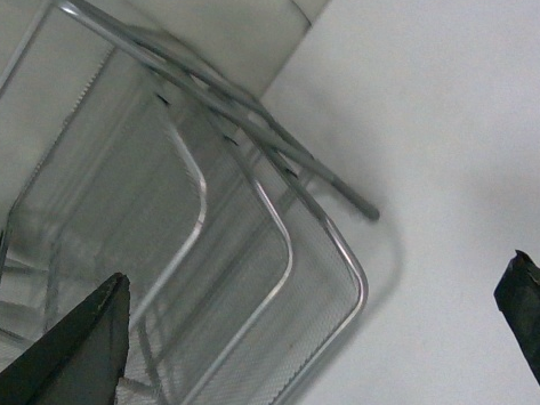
To be level with the rack at (275, 293), the gripper must still advance 12.4 cm.
To line the gripper up with the rack at (275, 293) in its own frame, it must move 13.0 cm down.
